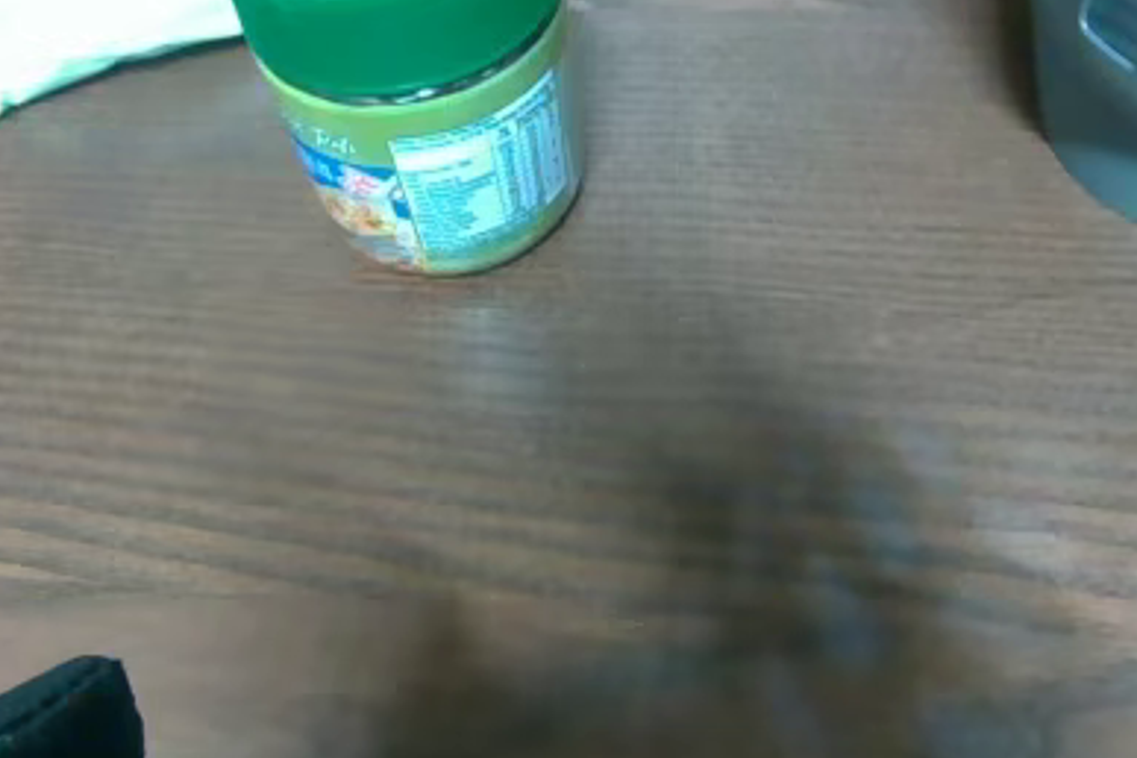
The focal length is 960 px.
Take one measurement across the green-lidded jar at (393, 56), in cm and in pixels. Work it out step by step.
Physical size ~ 6.2 cm
Edges: (261, 69), (566, 41)
Size in the image = sqrt((566 - 261)**2 + (69 - 41)**2) = 306 px
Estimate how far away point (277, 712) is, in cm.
18.4
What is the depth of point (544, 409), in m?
0.215
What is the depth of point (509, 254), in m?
0.233
